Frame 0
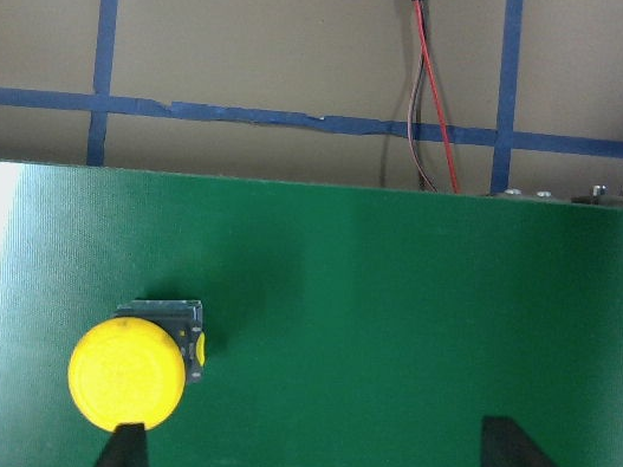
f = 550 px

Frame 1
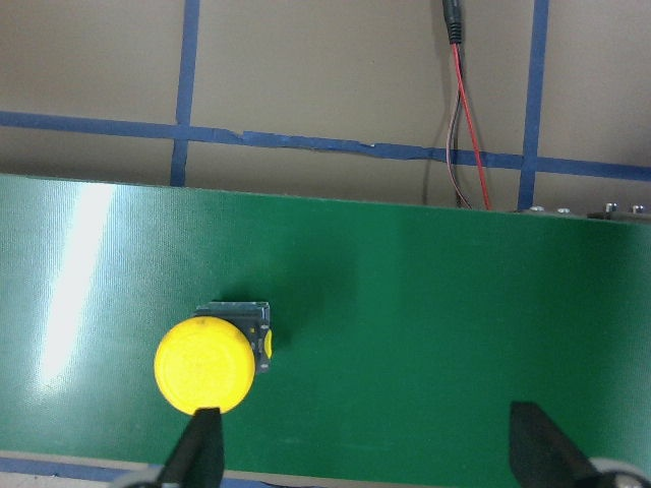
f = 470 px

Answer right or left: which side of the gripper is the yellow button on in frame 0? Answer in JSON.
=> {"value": "left"}
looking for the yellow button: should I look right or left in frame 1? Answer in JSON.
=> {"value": "left"}
